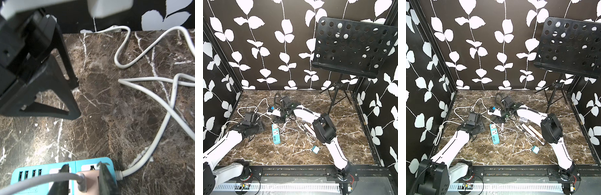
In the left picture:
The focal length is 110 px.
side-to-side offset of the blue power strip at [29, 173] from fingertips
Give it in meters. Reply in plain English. In the left-right direction, the blue power strip at [29, 173] is displaced from the claw by 0.082 m left.
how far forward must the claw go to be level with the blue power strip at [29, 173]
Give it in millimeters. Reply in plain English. Counting only the direction the gripper points, the blue power strip at [29, 173] is ahead of the jaw tips by 51 mm.
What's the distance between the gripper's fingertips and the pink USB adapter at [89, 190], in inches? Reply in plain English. The gap between the jaw tips and the pink USB adapter at [89, 190] is about 1.4 in.
